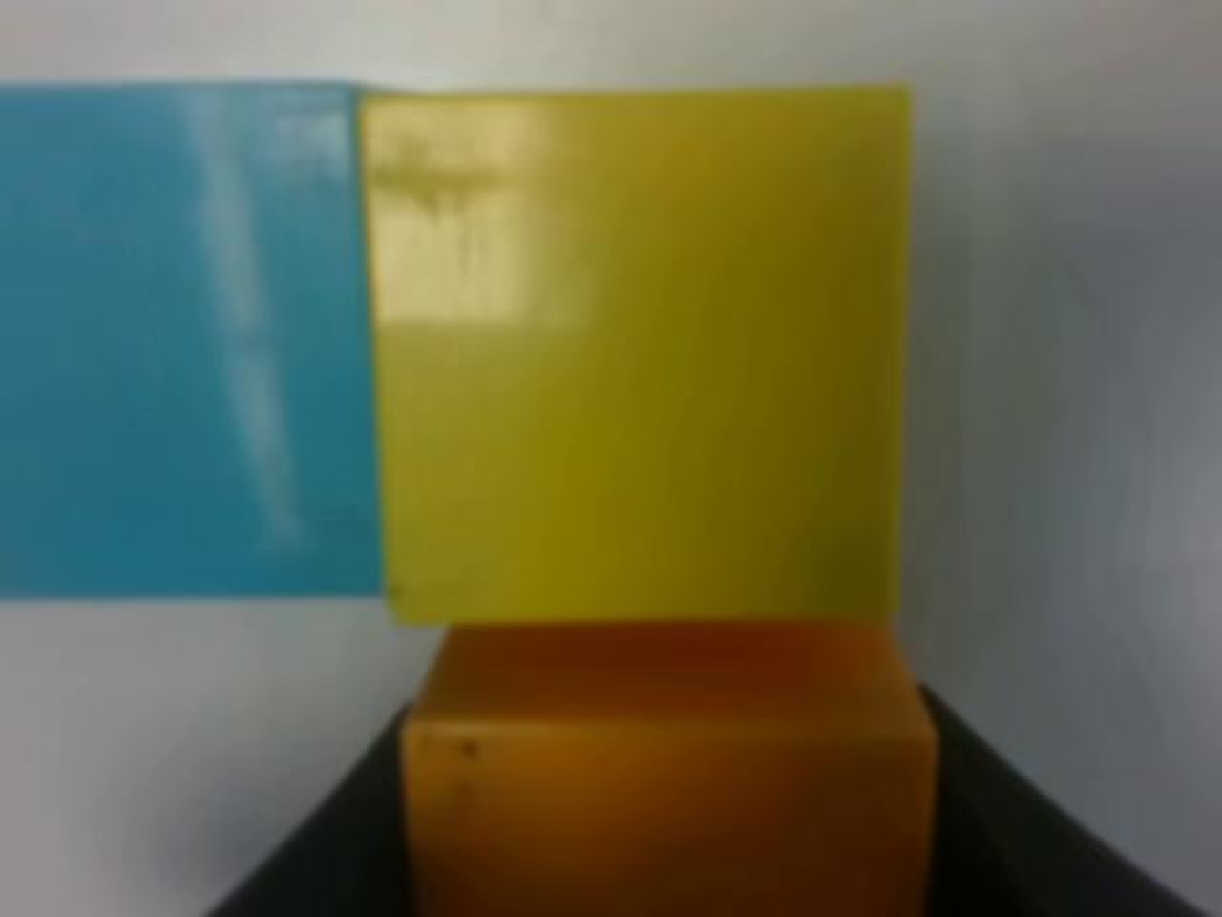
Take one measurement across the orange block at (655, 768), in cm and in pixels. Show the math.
Actual span ~ 4.3 cm
Opposite edges: (403, 768), (934, 768)
Span in the image = 934 - 403 = 531 px
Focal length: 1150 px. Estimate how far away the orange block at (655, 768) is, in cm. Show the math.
Depth = focal length * actual span / span in the image = 1150 * 4.3 / 531 = 9.3 cm
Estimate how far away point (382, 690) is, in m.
0.14
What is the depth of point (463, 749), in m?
0.09
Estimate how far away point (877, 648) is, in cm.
10.5
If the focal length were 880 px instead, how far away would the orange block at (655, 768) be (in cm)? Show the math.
Depth = focal length * actual span / span in the image = 880 * 4.3 / 531 = 7.1 cm
